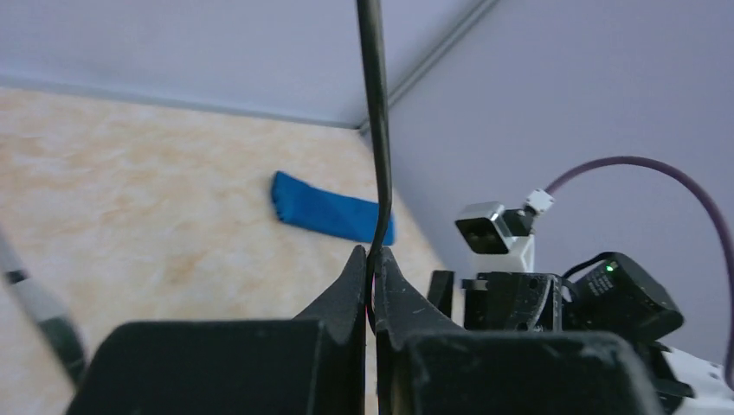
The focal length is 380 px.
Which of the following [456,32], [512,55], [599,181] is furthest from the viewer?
[456,32]

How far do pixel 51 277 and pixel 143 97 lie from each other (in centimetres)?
30.1

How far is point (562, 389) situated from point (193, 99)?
66.5cm

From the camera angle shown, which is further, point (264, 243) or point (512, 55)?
point (512, 55)

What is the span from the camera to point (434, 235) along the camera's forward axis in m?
0.870

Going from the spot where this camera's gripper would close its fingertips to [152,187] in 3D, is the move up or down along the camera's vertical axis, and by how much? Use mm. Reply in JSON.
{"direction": "up", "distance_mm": 44}

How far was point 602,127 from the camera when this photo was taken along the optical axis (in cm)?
68.3

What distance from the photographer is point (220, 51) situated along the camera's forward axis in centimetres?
54.9

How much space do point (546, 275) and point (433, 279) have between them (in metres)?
0.105

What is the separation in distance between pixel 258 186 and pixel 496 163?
1.633 ft

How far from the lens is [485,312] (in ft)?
1.024

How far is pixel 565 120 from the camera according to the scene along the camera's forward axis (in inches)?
28.24

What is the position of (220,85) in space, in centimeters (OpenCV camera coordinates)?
(-24.8, -19.9, 60.4)

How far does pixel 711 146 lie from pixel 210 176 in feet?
2.570

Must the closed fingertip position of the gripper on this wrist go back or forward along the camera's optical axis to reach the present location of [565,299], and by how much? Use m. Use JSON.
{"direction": "forward", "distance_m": 0.168}

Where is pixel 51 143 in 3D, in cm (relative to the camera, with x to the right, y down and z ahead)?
(-35.1, -6.9, 40.3)

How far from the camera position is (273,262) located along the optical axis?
515 millimetres

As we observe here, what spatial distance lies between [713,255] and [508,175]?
1.181ft

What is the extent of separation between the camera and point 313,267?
1.837 feet

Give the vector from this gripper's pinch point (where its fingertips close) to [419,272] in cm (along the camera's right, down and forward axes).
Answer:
(9.2, 11.0, 59.6)

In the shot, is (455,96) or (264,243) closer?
(264,243)

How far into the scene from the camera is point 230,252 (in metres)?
0.477

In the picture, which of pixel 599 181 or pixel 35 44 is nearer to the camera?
pixel 35 44

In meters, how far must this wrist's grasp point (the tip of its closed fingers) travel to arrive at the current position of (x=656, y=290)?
0.268

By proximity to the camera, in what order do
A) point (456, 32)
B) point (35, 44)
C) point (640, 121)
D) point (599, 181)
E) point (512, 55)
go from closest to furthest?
1. point (35, 44)
2. point (640, 121)
3. point (599, 181)
4. point (512, 55)
5. point (456, 32)

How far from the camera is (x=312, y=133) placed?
0.776 meters

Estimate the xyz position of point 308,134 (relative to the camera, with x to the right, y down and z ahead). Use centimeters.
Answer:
(-13.2, -15.0, 76.7)
